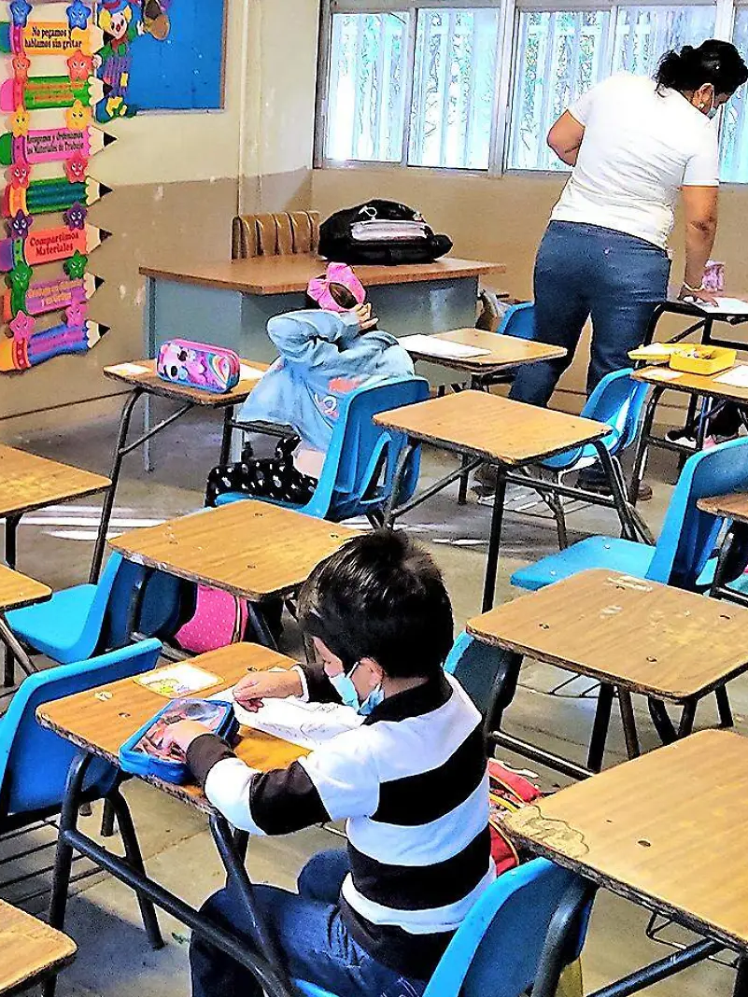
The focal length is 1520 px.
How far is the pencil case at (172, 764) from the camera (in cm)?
211.5
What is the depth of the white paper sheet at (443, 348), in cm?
516.4
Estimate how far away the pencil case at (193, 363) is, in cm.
478.1
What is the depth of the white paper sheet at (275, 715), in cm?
216.4
